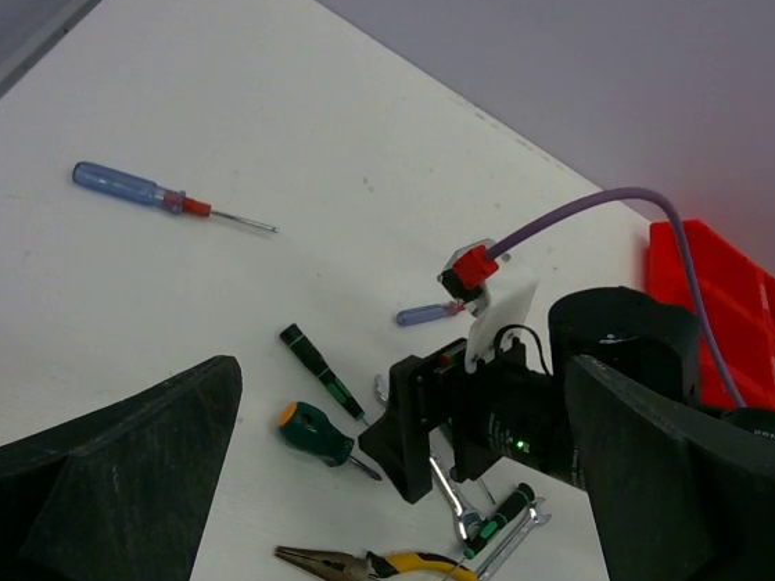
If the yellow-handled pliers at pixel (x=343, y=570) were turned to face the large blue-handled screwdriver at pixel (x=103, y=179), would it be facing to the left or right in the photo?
left
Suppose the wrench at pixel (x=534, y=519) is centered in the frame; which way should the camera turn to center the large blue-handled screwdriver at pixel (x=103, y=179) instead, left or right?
left
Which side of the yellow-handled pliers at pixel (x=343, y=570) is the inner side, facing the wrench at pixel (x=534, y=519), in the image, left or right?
right
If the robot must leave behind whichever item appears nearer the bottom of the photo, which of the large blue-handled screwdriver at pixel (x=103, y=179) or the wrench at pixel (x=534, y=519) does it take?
the large blue-handled screwdriver
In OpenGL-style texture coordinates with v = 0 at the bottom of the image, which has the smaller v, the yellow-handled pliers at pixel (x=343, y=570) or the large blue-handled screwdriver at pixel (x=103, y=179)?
the yellow-handled pliers
